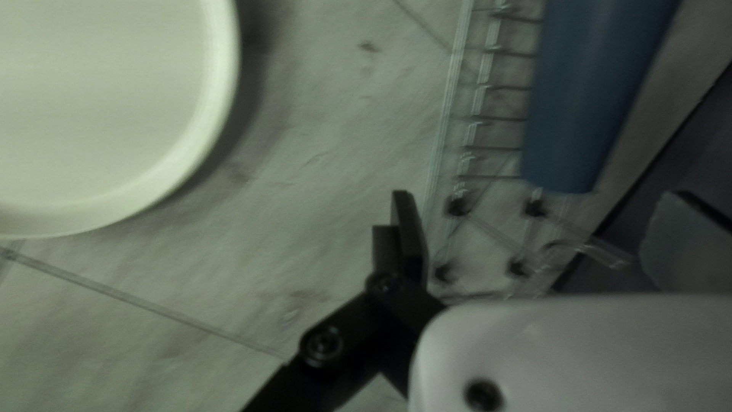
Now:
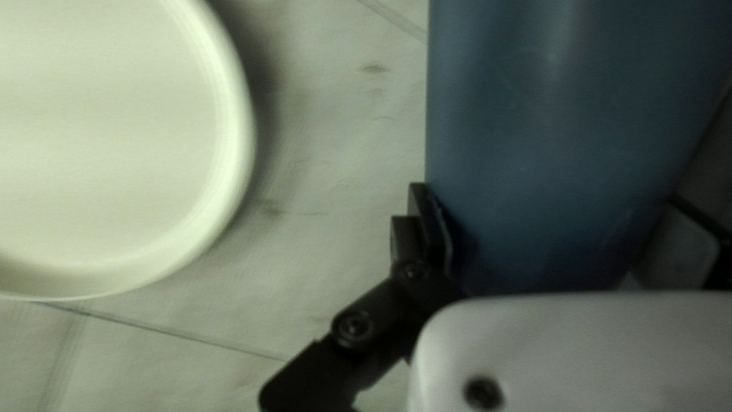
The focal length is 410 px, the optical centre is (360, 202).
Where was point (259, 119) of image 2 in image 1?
[243, 75]
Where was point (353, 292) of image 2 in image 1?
[308, 276]
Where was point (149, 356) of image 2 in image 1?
[72, 311]
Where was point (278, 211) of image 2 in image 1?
[245, 175]
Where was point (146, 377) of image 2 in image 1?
[64, 334]
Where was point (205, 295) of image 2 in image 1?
[149, 254]
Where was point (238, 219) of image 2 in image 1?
[201, 177]
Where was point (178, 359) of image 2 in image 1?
[105, 319]
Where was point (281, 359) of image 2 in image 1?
[216, 334]
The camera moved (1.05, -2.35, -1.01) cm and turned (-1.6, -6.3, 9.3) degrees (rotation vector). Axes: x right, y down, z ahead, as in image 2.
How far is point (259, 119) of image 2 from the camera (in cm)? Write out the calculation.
Match in image 1: (243, 75)
Lens distortion: small
Corrected for the turn = (243, 75) rotated by (1.6, 6.3, -9.3) degrees = (270, 83)
Disparity in y = 83 - 119 = -36 px
Pixels from centre = 83 - 202 = -119 px
Depth = (focal length × move down - pixels from centre × move ahead) / disparity = (410 × (-2.35) - (-119) × (-1.01)) / (-36) = (-963.5 - 120.19) / (-36) = -1083.69 / (-36) = 30.1 cm
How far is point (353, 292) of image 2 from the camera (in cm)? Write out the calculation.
Match in image 1: (308, 276)
Lens distortion: small
Corrected for the turn = (308, 276) rotated by (1.6, 6.3, -9.3) degrees = (365, 268)
Disparity in y = 268 - 292 = -24 px
Pixels from centre = 268 - 202 = 66 px
Depth = (focal length × move down - pixels from centre × move ahead) / disparity = (410 × (-2.35) - 66 × (-1.01)) / (-24) = (-963.5 - (-66.66)) / (-24) = -896.84 / (-24) = 37.4 cm
